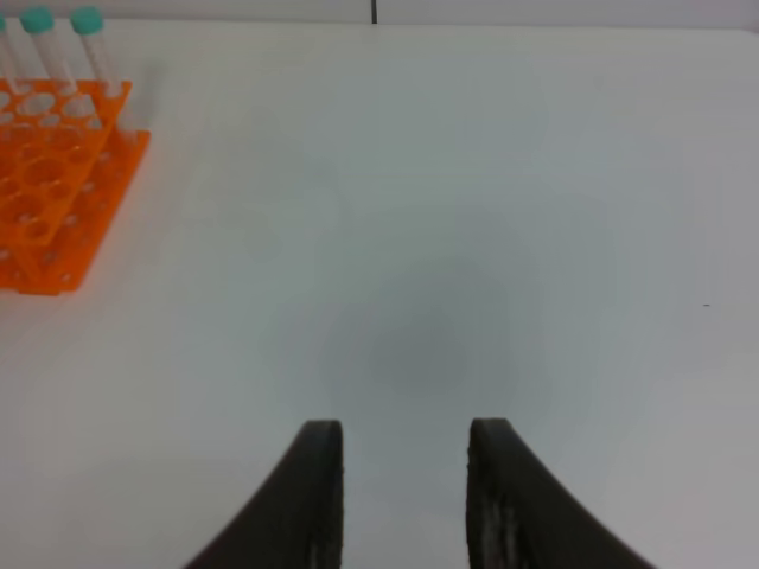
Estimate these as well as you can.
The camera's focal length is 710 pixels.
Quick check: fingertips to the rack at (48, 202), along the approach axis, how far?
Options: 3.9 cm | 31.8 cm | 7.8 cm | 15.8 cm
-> 31.8 cm
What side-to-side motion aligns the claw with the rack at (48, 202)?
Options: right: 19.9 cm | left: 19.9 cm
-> left: 19.9 cm
